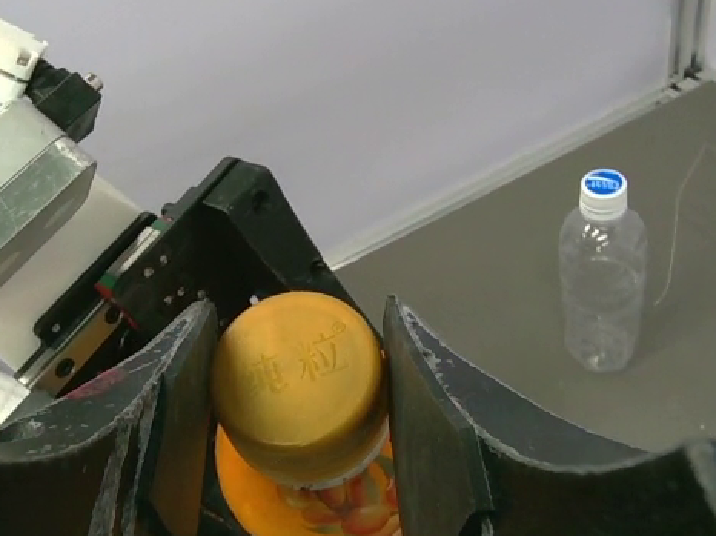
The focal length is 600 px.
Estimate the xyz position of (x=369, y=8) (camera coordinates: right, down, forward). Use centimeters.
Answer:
(1.2, -27.5, 62.4)

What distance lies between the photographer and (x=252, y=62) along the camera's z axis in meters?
0.614

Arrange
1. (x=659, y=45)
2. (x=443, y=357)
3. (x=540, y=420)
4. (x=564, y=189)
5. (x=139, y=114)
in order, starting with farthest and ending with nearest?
1. (x=659, y=45)
2. (x=564, y=189)
3. (x=139, y=114)
4. (x=443, y=357)
5. (x=540, y=420)

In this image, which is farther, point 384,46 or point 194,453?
point 384,46

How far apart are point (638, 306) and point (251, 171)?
0.415 meters

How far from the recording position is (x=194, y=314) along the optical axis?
13.2 centimetres

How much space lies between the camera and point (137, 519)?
77mm

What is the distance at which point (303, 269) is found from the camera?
196 millimetres

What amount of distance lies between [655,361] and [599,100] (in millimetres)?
415

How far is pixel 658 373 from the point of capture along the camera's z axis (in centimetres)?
55.5

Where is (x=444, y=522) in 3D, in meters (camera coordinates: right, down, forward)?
(0.012, 0.036, 0.089)

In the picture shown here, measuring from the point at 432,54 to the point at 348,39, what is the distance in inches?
4.28

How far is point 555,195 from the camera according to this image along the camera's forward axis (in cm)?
72.2

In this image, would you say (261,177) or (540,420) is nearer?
(540,420)

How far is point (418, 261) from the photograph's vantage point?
71.6 centimetres

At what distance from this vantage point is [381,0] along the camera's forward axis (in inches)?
24.56

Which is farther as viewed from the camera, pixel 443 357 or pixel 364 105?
pixel 364 105

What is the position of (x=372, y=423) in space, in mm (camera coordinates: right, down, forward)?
(3, 33, 131)

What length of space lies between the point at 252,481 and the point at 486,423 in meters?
0.093

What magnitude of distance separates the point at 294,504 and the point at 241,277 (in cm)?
7.8

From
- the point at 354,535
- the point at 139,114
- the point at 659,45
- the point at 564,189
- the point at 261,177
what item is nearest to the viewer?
the point at 354,535

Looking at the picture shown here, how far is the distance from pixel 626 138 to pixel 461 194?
0.692 feet

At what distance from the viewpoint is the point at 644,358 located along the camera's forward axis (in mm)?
568
